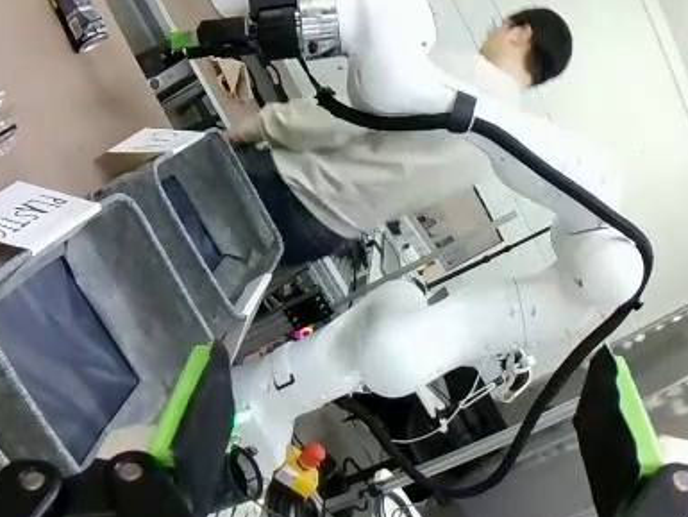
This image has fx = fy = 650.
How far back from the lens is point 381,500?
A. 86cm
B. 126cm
B
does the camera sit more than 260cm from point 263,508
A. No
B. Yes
A
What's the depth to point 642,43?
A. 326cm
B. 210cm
A
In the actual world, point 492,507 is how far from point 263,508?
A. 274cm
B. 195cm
A
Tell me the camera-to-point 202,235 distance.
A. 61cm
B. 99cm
B
